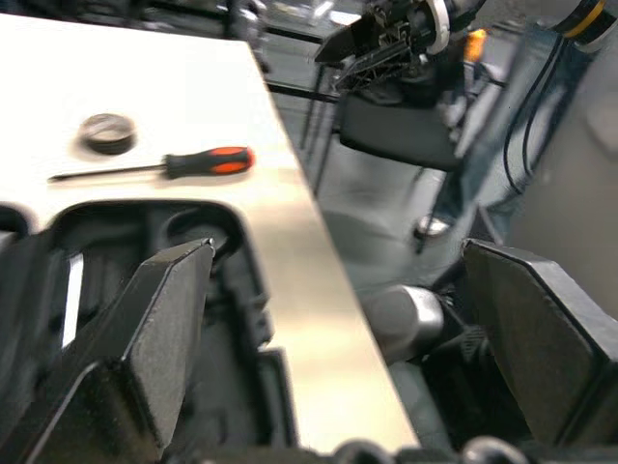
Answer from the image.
1. Which is farther away in this picture, pixel 200,309 or pixel 279,313?
A: pixel 200,309
B: pixel 279,313
B: pixel 279,313
2. depth of pixel 382,68
A: 35 cm
B: 19 cm
A: 35 cm
3. Pixel 511,258 to pixel 265,129, how far?
A: 41 cm
B: 76 cm
A: 41 cm
4. Who's closer to the camera, pixel 124,110 or pixel 527,394?
A: pixel 527,394
B: pixel 124,110
A: pixel 527,394
5. what depth is pixel 265,129 at
A: 46 cm
B: 15 cm
C: 9 cm
D: 26 cm
A: 46 cm
6. Pixel 124,110 is how far from pixel 200,309?
A: 38 cm
B: 69 cm
A: 38 cm
